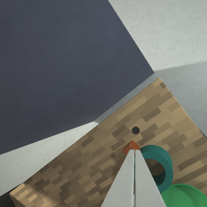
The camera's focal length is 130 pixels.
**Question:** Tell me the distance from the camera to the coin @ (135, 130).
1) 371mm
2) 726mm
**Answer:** 1)

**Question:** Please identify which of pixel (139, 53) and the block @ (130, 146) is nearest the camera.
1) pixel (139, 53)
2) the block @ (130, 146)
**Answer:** 2)

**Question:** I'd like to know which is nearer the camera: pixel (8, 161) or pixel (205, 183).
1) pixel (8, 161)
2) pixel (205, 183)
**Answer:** 2)

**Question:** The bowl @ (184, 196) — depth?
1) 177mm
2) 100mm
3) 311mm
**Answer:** 3)

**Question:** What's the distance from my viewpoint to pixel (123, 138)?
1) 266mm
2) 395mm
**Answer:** 2)

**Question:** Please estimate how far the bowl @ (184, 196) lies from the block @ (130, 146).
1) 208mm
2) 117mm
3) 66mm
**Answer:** 1)

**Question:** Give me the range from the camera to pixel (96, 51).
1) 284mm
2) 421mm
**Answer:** 2)

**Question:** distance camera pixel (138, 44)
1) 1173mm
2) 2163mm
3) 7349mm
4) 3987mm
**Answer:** 1)

